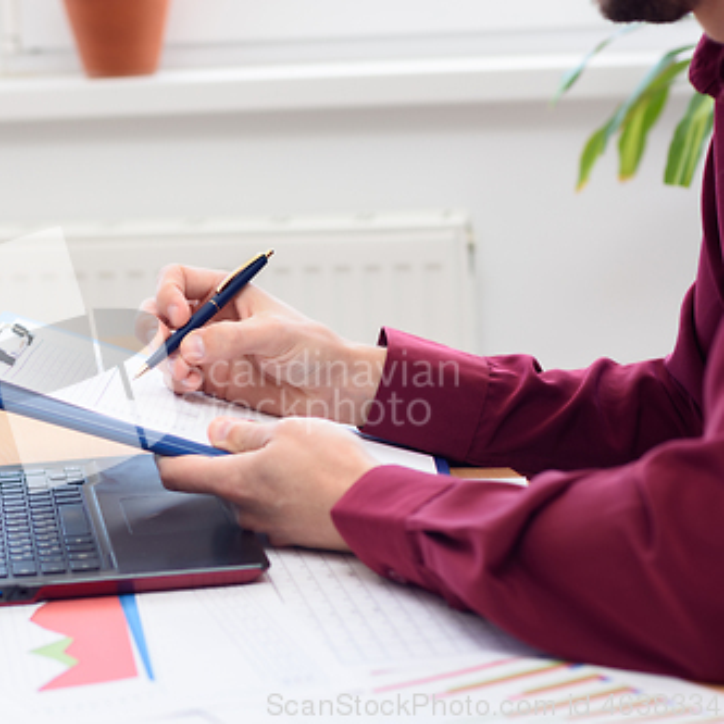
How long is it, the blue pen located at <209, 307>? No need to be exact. 14 cm
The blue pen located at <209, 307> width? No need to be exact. 1 cm
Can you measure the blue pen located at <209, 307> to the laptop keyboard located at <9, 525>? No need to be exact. 25 cm
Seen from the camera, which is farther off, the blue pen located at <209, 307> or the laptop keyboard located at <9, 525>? the blue pen
